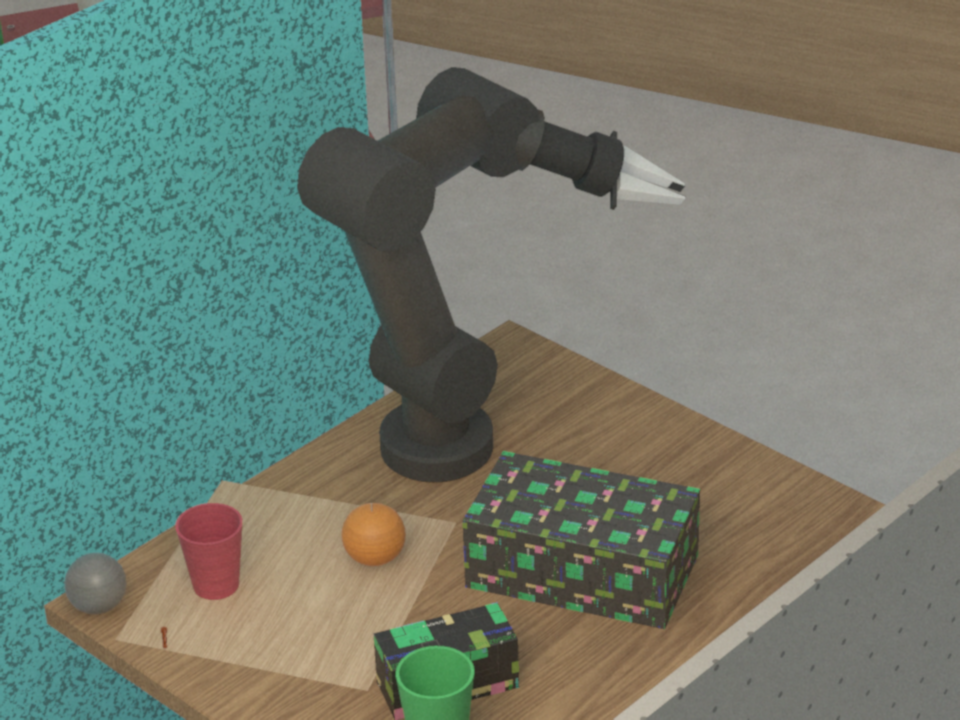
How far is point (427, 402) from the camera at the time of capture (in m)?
2.751

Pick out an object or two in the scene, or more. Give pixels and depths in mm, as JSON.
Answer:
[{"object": "ball", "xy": [95, 583], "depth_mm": 2601}]

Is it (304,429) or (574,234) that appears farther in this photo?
(574,234)

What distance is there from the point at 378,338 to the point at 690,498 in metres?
0.418

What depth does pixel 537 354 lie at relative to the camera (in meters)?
3.032

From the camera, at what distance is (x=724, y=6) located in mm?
4806

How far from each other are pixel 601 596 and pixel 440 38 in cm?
272.8

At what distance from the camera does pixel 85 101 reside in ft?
9.087

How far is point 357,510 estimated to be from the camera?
2680 mm

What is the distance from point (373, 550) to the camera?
2.659 m

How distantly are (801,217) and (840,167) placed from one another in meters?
0.206

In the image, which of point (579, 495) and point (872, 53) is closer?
point (579, 495)

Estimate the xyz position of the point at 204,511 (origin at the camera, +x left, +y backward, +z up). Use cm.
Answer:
(30.0, -265.9, -16.5)

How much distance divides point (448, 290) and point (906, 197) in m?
0.911

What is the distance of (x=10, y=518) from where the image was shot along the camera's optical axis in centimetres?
293.4

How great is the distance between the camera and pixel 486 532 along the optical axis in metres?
2.607

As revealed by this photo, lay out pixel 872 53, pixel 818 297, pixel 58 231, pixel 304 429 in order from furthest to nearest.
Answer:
pixel 872 53, pixel 818 297, pixel 304 429, pixel 58 231

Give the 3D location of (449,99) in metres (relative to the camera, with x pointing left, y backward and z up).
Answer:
(0.036, -2.879, 0.308)
